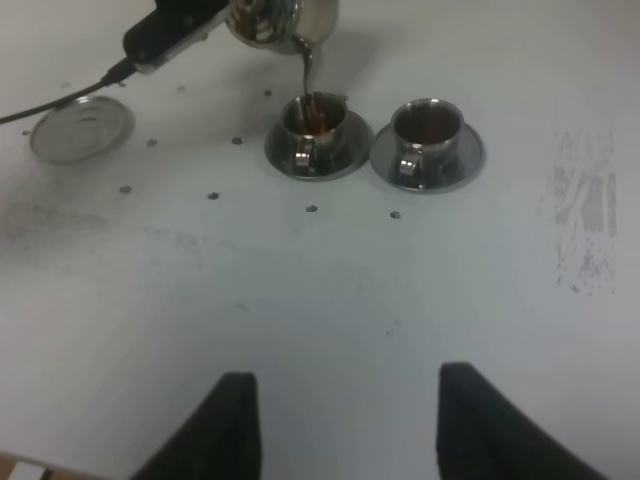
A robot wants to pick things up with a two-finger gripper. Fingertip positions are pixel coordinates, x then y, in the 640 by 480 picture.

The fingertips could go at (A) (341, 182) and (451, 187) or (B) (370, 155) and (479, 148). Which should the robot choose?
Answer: B

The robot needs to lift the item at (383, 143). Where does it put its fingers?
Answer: [[369, 152], [476, 152]]

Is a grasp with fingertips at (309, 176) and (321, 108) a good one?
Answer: Yes

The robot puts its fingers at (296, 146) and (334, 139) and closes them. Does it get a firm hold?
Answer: No

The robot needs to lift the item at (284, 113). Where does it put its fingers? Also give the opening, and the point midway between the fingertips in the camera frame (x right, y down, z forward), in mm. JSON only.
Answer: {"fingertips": [[265, 150], [363, 135]], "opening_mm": 87, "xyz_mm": [-7, -86, 532]}

